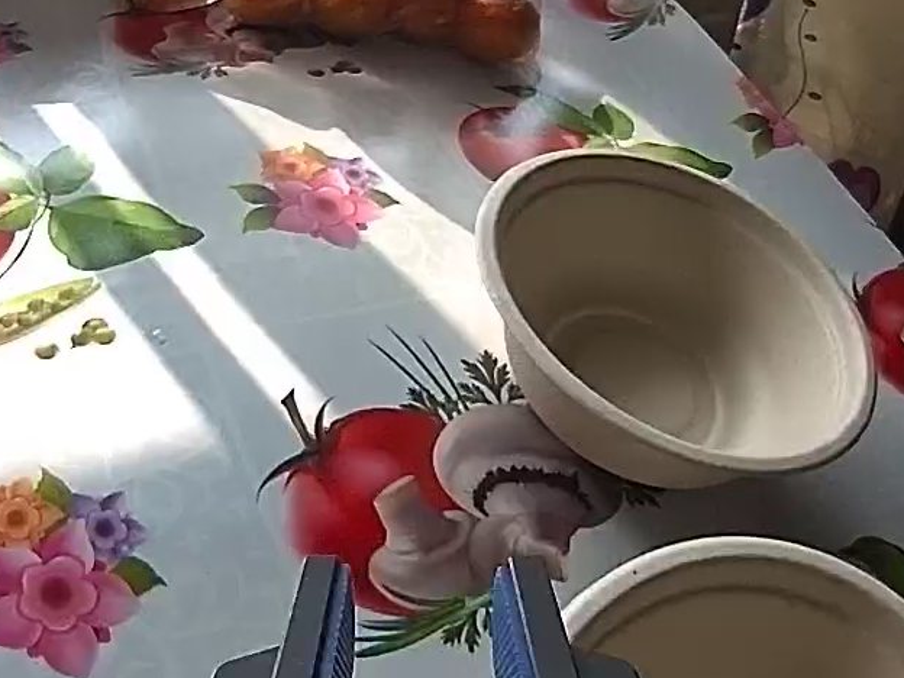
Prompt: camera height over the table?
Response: 20.9 cm

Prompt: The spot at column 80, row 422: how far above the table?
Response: 0.0 cm

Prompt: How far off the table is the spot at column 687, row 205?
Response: 4.3 cm

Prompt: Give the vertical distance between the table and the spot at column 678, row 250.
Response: 2.9 cm

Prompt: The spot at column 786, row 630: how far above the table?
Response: 3.9 cm

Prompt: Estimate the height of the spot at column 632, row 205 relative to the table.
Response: 3.8 cm

